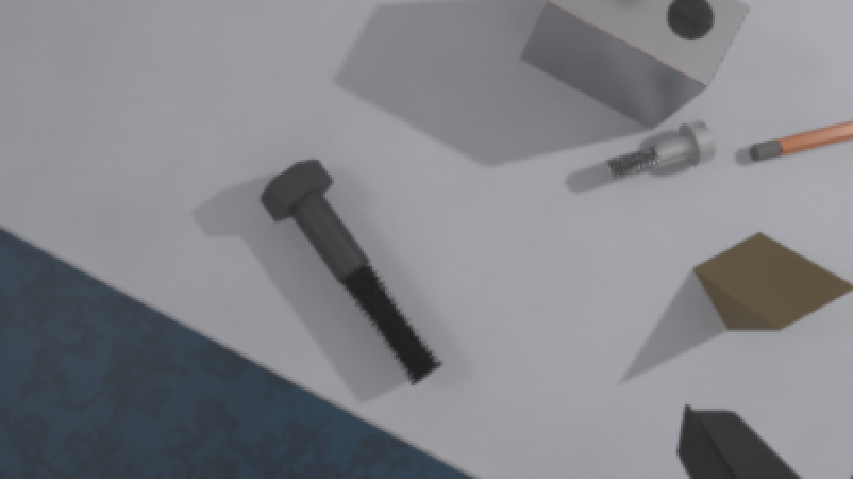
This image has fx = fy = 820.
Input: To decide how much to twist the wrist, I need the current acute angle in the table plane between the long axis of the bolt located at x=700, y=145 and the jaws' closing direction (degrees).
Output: 18
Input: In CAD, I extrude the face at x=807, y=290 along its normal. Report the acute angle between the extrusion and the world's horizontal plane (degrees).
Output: 33
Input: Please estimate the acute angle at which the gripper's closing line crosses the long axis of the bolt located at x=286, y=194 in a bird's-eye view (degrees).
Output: 54
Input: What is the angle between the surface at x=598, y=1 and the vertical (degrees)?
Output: 90
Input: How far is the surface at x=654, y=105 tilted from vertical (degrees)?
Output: 0
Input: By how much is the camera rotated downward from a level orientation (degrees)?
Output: 83
